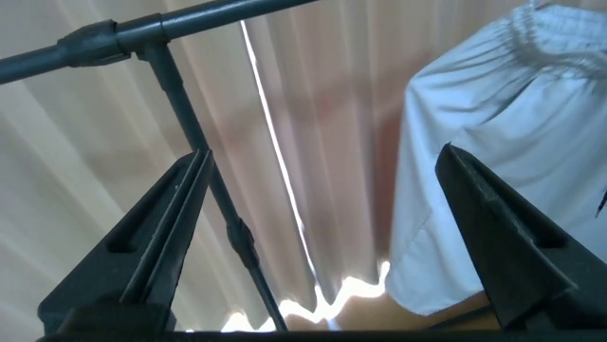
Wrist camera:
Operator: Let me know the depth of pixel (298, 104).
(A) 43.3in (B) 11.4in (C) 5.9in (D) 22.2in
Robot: (D)
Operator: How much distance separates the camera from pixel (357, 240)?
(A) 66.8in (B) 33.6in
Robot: (B)
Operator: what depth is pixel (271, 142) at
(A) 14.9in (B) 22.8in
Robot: (B)
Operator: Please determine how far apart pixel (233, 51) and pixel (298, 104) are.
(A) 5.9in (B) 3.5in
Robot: (A)
